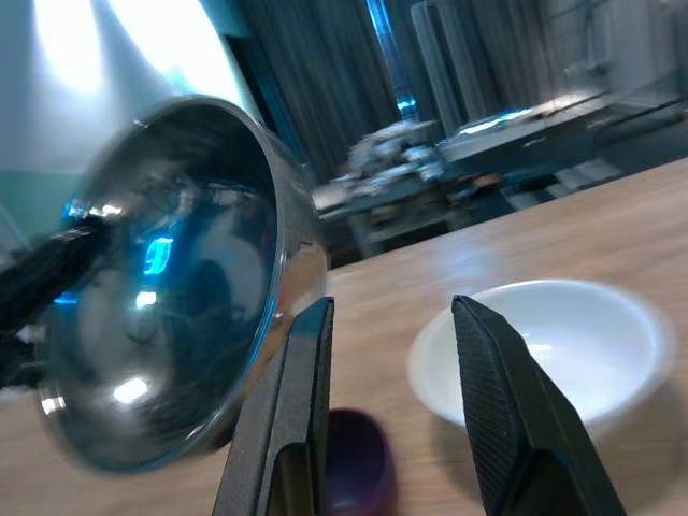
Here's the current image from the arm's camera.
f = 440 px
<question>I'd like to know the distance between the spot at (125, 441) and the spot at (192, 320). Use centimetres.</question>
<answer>6 centimeters</answer>
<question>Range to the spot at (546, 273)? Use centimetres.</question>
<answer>44 centimeters</answer>
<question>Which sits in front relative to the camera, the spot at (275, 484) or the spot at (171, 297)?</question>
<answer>the spot at (275, 484)</answer>
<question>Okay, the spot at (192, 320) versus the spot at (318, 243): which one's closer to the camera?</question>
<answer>the spot at (318, 243)</answer>
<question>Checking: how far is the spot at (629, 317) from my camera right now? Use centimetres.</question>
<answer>28 centimeters</answer>
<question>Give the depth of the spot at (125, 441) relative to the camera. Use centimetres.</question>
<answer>18 centimeters</answer>
